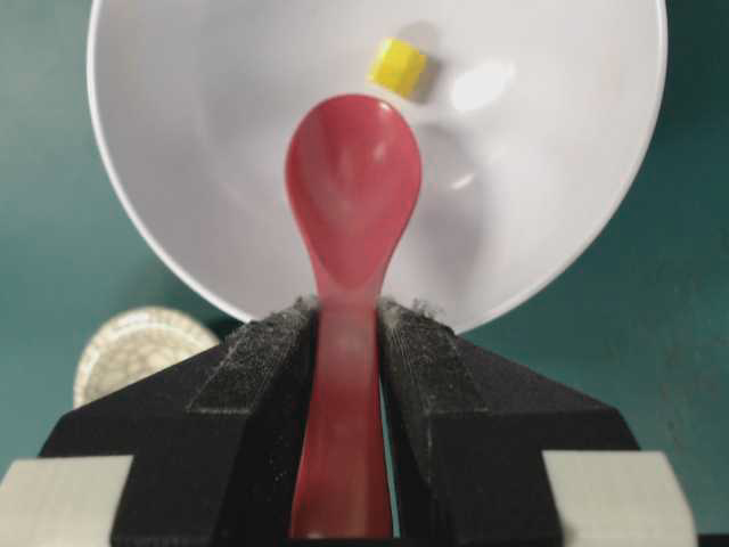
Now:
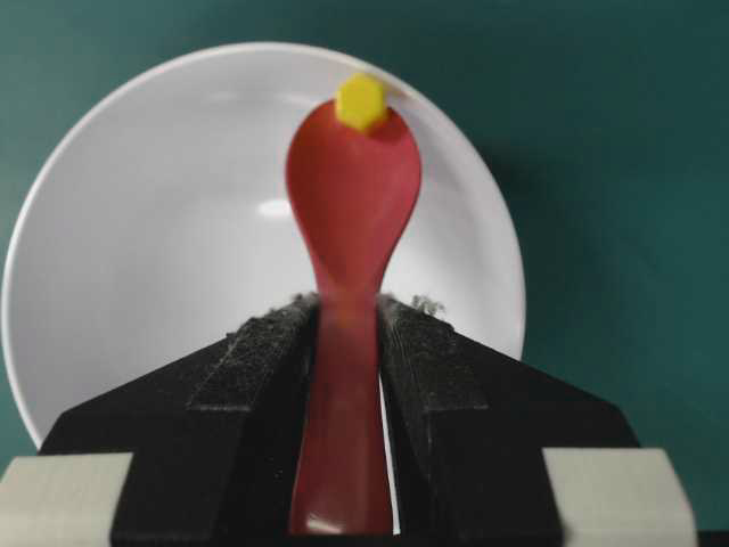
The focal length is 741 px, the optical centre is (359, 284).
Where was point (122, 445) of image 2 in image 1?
on the gripper
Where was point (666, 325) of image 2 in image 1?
out of view
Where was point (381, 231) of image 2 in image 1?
moved
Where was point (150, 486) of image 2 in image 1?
on the gripper
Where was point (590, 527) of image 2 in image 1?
on the gripper
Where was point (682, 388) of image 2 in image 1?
out of view
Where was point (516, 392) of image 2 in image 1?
on the gripper
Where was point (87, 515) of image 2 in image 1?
on the gripper
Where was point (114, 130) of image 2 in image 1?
out of view
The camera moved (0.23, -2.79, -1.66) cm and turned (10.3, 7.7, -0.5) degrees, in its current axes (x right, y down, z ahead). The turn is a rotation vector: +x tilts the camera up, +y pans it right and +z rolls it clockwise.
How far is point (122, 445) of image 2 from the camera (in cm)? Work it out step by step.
Match in image 1: it moves with the camera, so can't triangulate
Estimated depth ≈ 8.0 cm
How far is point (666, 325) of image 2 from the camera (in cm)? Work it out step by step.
Match in image 1: out of view, so can't triangulate
Estimated depth ≈ 27.3 cm
